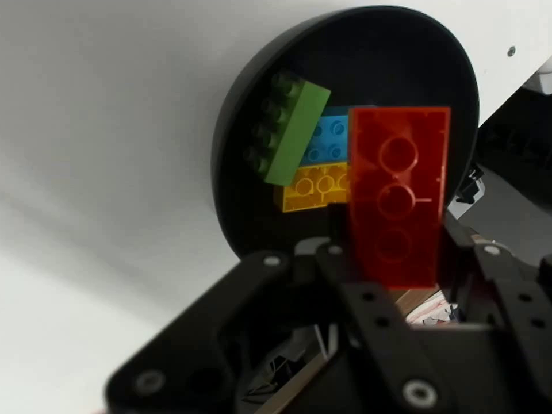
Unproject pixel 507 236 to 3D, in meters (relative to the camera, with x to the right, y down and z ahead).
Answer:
(0.739, 0.093, 1.290)

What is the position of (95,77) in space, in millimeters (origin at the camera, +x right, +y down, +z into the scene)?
(-92, -67, 225)

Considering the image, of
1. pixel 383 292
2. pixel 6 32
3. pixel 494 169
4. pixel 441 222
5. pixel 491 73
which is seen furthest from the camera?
pixel 494 169

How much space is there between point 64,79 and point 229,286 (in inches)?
6.64

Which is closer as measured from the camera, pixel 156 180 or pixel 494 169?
pixel 156 180

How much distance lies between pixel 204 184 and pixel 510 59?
0.852 feet

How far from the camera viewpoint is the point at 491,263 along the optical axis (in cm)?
11.7

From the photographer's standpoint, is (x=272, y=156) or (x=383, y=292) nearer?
(x=383, y=292)

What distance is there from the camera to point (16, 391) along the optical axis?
0.305 meters

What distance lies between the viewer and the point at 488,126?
1.149 m

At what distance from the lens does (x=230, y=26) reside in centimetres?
23.6

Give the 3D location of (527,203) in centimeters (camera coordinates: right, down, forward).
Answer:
(78.4, -1.2, 125.5)

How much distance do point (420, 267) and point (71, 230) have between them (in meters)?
0.207

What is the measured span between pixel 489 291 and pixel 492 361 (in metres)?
0.026

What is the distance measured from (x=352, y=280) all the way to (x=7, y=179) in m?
0.209

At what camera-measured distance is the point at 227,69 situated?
248 mm

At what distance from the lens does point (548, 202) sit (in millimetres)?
1116

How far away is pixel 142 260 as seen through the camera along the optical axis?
290mm

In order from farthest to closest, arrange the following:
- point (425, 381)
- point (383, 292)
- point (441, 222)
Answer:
point (441, 222) > point (383, 292) > point (425, 381)

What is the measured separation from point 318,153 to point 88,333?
20.1cm

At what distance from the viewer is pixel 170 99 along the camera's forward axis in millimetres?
245

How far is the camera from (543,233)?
3.946 feet

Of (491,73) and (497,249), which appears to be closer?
(497,249)
